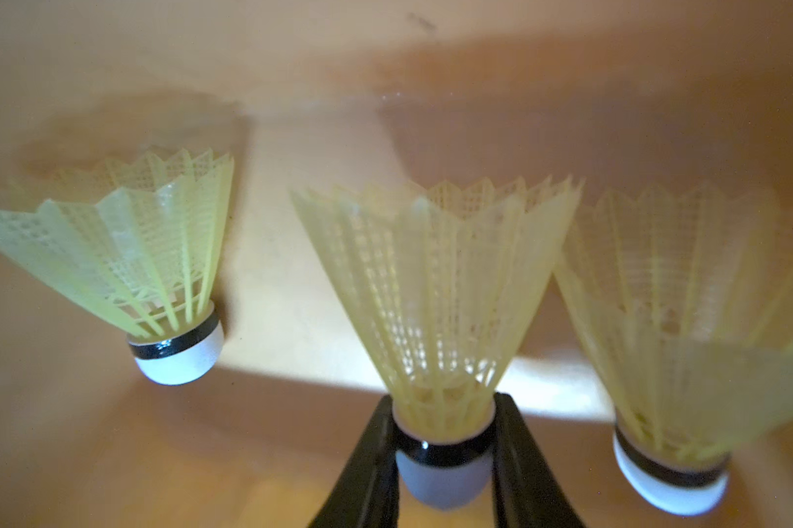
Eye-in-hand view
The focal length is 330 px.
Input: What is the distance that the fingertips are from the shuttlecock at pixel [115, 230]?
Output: About 10.2 cm straight-line.
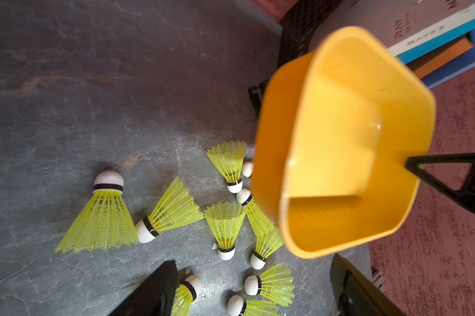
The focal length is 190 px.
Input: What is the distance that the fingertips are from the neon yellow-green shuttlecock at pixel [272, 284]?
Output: About 26.8 cm straight-line.
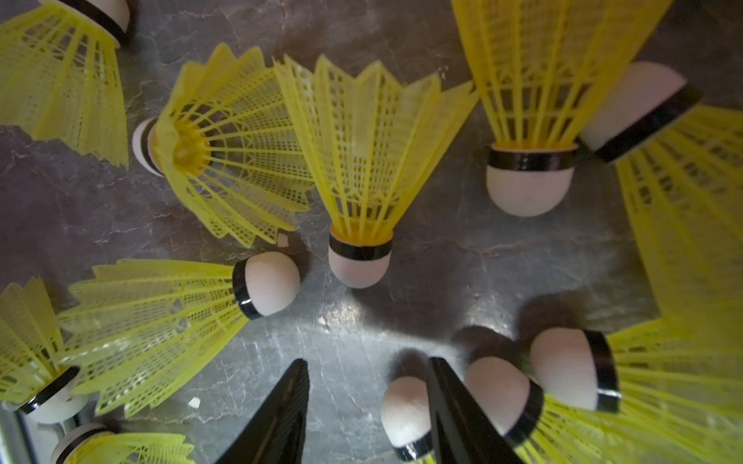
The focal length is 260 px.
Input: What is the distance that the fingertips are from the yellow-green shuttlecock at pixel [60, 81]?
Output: About 16.3 cm straight-line.
